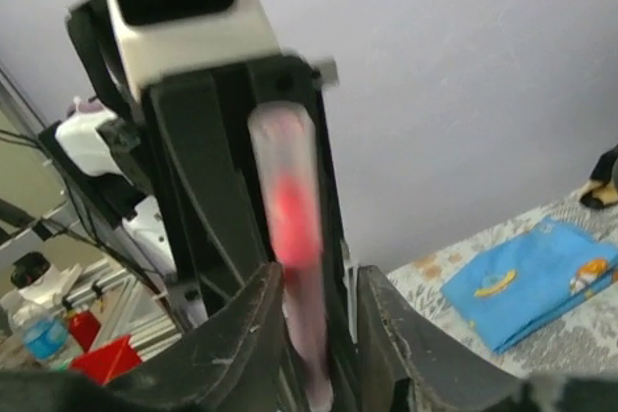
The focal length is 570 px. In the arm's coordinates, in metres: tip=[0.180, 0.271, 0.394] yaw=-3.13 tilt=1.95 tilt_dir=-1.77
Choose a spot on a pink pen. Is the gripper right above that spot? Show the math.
Pink pen: pixel (282, 127)
Where the gripper would land: (321, 273)
Gap right in the picture ~ 0.012 m, ignoring height (the point only appears left of the landing spot because of the viewpoint)
Gap up in the picture ~ -0.009 m, ignoring height (the point only appears above the landing spot because of the viewpoint)
Picture right, in the arm's axes = (cos(yaw), sin(yaw)) = (cos(-3.13), sin(-3.13)) = (-1.000, -0.012)
Picture up, in the arm's axes = (-sin(yaw), cos(yaw)) = (0.012, -1.000)
Move = gap right * picture right + gap up * picture up = 0.012 * (-1.000, -0.012) + (-0.009) * (0.012, -1.000) = (-0.012, 0.009) m
Target = tip + move = (0.180, 0.271) + (-0.012, 0.009) = (0.168, 0.280) m
Distance to move = sqrt((-0.012)**2 + 0.009**2) = 0.015 m
Lined up (within 0.02 m)? 0.015 < 0.02, so yes
